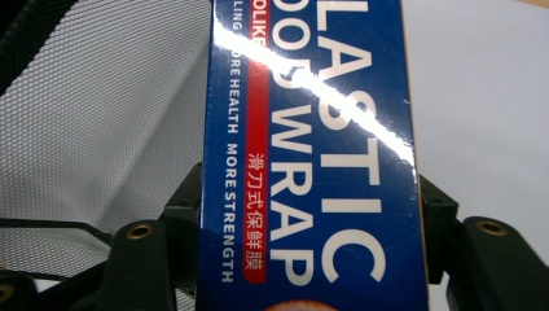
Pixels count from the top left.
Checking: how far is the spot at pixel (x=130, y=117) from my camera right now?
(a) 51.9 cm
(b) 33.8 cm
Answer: b
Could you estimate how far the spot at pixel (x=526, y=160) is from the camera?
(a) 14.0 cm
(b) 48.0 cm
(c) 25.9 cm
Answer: c
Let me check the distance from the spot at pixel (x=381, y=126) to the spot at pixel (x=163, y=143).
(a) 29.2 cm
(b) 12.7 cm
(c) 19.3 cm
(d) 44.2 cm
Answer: a
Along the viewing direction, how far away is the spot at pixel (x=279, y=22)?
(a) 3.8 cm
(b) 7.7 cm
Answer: b
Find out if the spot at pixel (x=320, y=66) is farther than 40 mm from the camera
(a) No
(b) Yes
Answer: b
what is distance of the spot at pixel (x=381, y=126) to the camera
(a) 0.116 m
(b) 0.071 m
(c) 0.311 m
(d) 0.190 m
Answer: b
